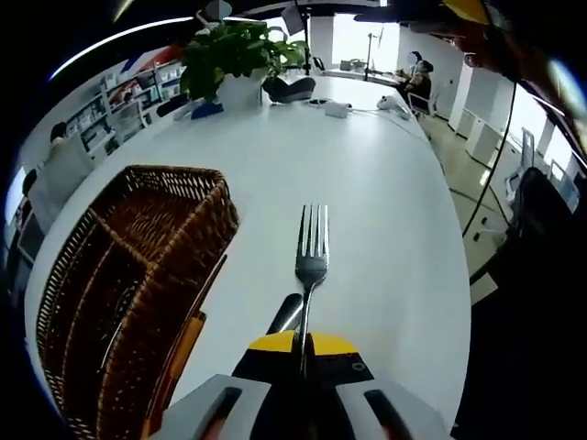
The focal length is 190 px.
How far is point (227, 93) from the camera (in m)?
0.429
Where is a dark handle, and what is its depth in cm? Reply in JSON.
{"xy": [286, 312], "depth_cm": 13.0}
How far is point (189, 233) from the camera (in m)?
0.117
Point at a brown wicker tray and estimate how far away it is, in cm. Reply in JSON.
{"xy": [197, 188], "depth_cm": 17.7}
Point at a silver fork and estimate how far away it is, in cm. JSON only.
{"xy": [312, 252], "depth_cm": 15.5}
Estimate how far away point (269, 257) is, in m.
0.161
